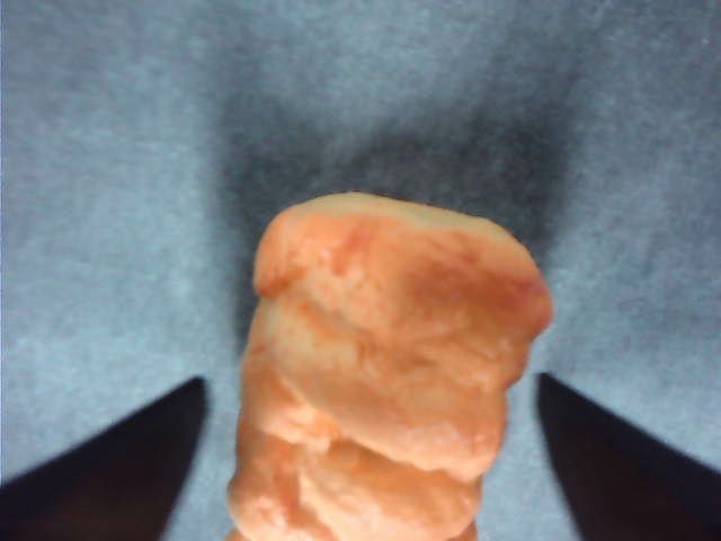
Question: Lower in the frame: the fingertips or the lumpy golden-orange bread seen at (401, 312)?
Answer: The fingertips

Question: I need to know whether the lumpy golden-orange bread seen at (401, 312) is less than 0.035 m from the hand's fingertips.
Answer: No

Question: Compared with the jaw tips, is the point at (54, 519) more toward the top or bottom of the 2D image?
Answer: Bottom

